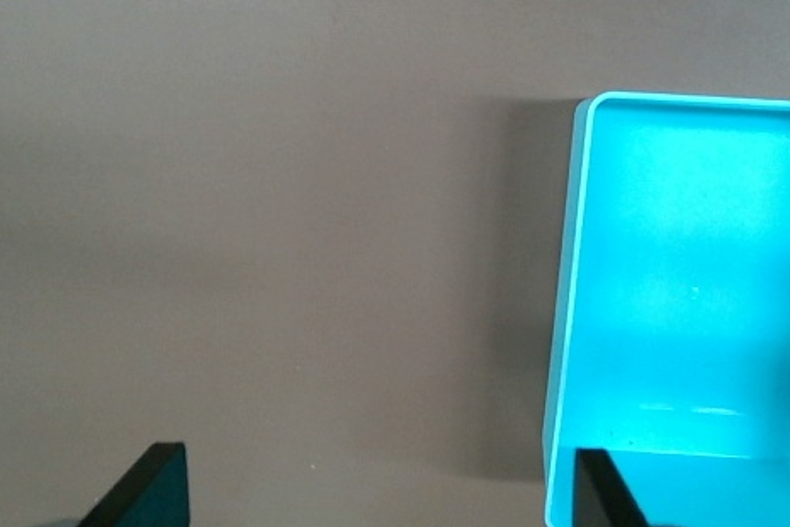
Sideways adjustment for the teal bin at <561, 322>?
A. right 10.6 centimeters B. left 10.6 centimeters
A
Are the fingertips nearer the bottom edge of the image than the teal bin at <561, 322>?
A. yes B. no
A
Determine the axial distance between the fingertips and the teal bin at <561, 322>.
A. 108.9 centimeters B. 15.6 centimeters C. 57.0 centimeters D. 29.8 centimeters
D
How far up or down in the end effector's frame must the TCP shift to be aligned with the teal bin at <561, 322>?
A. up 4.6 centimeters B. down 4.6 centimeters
B
